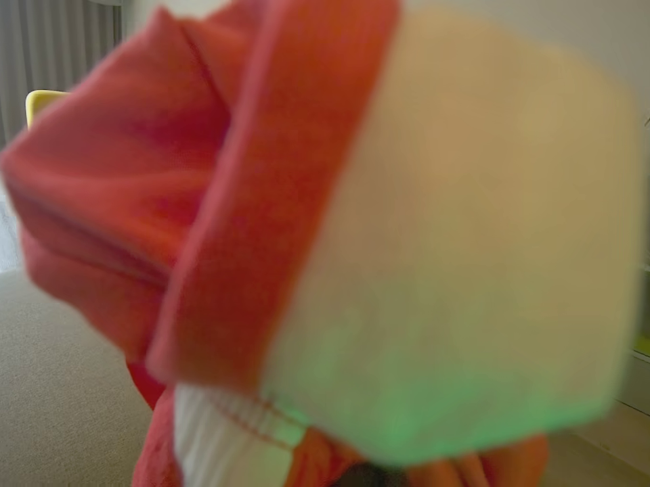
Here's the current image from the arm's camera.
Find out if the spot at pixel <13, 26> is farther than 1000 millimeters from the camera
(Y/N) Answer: Y
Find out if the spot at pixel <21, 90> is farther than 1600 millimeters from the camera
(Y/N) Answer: Y
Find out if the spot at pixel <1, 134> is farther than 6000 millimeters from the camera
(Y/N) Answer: N
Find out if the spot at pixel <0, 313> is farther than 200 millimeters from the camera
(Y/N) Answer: Y
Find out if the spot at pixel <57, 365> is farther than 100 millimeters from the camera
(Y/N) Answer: Y
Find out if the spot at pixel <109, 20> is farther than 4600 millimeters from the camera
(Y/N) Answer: N
